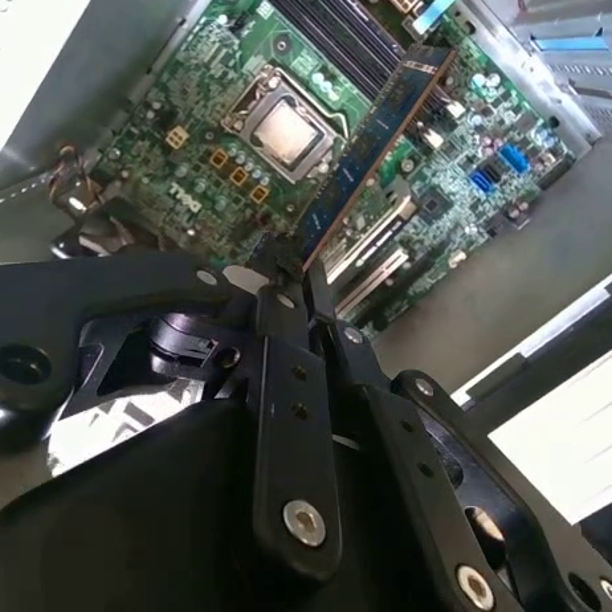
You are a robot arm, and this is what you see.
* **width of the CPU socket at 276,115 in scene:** 5 cm.
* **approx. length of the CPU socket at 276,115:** 7 cm.
